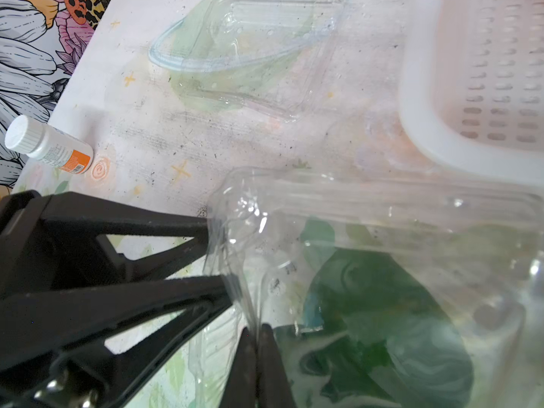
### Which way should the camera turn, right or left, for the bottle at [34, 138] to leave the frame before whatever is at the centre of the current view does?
right

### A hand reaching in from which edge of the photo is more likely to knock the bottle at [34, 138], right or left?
left

